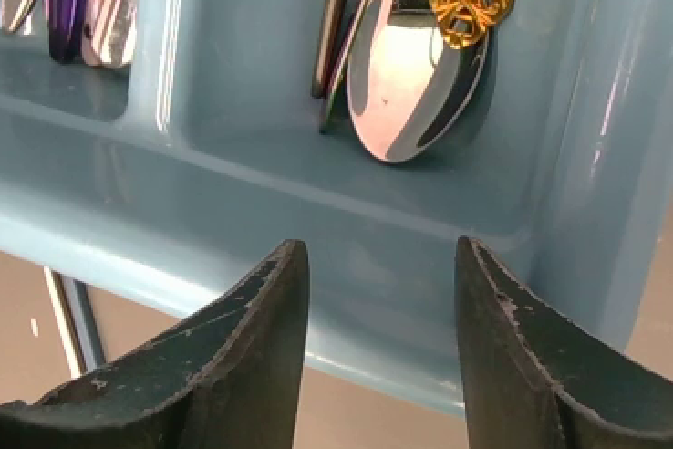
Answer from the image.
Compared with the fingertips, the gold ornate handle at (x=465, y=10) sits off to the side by 2.3 cm right.
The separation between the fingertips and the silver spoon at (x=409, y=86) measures 7.4 cm.
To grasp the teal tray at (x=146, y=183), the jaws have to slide left.
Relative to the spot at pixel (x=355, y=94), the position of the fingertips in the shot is lower.
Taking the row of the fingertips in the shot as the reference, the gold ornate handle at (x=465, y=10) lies above it.
